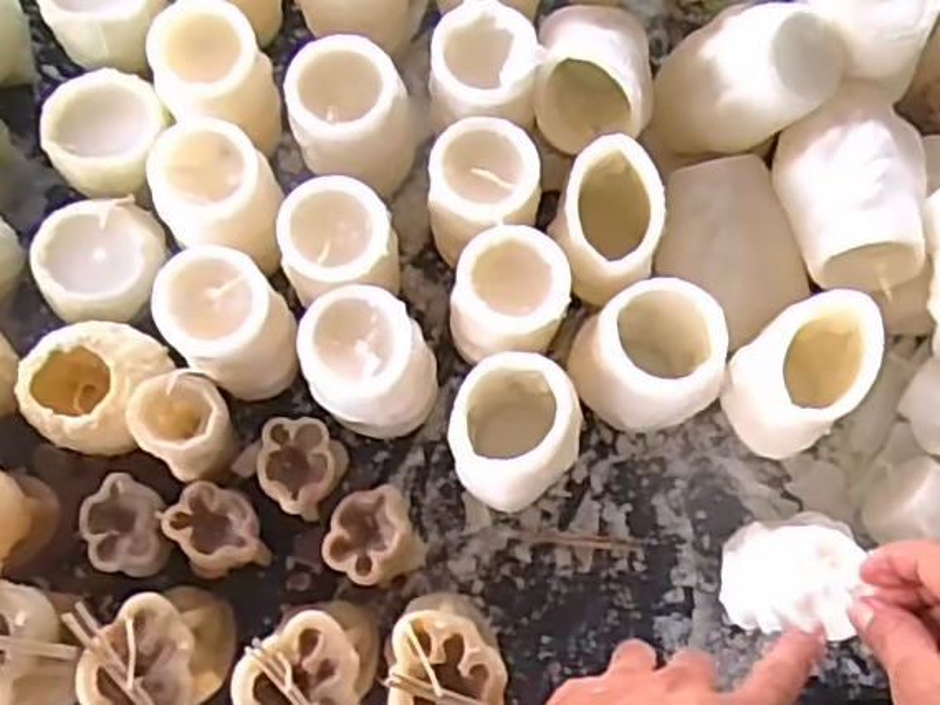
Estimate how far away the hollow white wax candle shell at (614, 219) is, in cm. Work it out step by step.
Edge pixels: (639, 143), (581, 299)
Actual size ≈ 9.7 cm
Apparent size = √((639 - 581)² + (299 - 143)²) = 166 px
Focal length ≈ 930 px
Depth = focal length · actual size / apparent size = 930 · 9.7 / 166 = 54.3 cm
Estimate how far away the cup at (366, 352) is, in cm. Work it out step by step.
Edge pixels: (368, 285), (369, 437)
Actual size ≈ 8.8 cm
Apparent size = √((369 - 368)² + (437 - 285)²) = 152 px
Depth = focal length · actual size / apparent size = 930 · 8.8 / 152 = 53.8 cm
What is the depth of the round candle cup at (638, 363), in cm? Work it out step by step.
Edge pixels: (567, 357), (728, 356)
Actual size ≈ 9.3 cm
Apparent size = √((728 - 567)² + (357 - 356)²) = 161 px
Depth = focal length · actual size / apparent size = 930 · 9.3 / 161 = 53.7 cm
